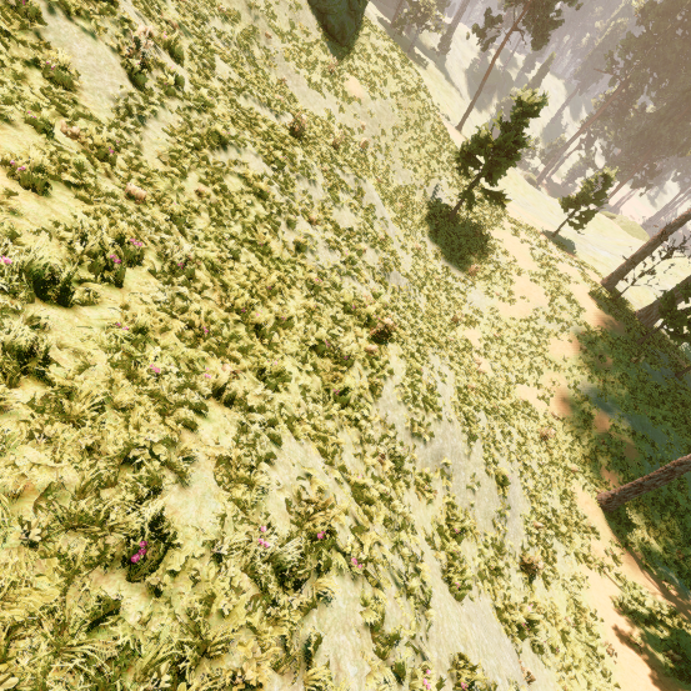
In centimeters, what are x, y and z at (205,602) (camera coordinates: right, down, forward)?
(-104, 192, 287)

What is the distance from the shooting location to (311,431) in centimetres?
646

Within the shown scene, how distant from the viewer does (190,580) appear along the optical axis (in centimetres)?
296

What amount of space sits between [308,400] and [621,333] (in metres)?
27.2

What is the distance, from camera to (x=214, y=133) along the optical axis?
34.6 ft

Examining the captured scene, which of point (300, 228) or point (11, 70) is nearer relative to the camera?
point (11, 70)

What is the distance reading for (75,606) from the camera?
231 centimetres

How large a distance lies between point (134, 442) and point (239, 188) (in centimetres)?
893

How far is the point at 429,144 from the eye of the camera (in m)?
30.4

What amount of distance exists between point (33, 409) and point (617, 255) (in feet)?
159

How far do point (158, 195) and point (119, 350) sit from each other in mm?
4887

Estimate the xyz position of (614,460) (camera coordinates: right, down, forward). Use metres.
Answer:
(14.19, 6.13, 21.07)

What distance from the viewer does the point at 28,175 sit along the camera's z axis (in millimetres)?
5126

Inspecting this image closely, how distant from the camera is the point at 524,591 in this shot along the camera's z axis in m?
12.0

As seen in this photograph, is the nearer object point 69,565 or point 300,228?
point 69,565

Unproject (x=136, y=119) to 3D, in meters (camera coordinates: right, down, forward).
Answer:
(-4.51, -4.85, 8.82)

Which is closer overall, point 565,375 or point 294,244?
point 294,244

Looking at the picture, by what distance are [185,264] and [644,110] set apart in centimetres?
9637

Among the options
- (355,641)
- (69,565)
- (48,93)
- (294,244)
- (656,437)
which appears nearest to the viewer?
(69,565)

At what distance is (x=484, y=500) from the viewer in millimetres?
12180

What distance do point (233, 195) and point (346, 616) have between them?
9453 millimetres

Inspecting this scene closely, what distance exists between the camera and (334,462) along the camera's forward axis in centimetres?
640

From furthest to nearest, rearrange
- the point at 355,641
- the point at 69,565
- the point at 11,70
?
the point at 11,70 > the point at 355,641 > the point at 69,565
